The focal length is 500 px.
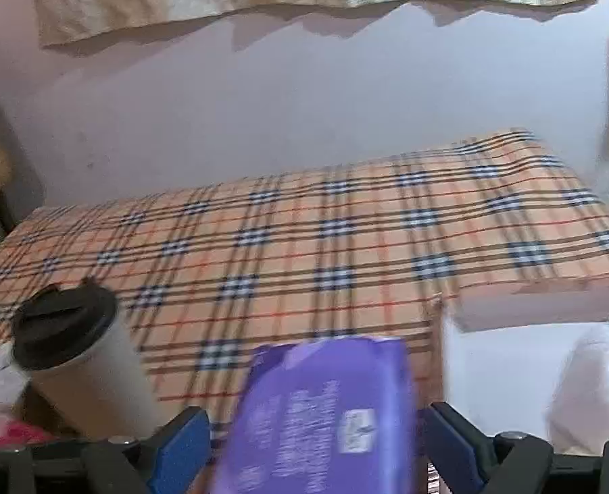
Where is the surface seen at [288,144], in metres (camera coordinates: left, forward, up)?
(0.037, 1.155, 0.241)

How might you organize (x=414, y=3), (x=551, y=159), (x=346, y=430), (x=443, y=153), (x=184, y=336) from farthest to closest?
(x=414, y=3), (x=443, y=153), (x=551, y=159), (x=184, y=336), (x=346, y=430)

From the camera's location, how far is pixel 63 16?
0.96m

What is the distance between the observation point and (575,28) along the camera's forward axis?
0.93 metres

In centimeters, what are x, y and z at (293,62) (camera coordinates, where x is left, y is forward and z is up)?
(2.5, 105.6, 40.9)

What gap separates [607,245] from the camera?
43.7 cm

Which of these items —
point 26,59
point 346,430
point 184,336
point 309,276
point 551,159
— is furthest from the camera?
point 26,59

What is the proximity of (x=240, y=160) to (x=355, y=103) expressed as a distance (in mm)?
304

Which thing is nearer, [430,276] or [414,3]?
[430,276]

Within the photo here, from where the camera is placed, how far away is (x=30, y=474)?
7.1 centimetres

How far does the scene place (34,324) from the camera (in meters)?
0.29

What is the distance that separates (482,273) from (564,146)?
81.5 centimetres

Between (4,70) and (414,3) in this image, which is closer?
(414,3)

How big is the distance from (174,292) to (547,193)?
43.7 centimetres

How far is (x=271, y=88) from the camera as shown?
1.09 m

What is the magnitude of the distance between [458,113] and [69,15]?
910mm

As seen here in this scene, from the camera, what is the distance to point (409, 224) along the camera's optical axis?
544mm

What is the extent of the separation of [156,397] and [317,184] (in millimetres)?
383

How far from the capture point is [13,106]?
1.16 m

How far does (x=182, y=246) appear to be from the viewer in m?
0.59

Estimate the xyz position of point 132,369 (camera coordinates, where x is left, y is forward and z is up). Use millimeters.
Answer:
(119, 326, -83)

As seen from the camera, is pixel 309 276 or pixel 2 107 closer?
pixel 309 276

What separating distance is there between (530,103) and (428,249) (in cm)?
74.1
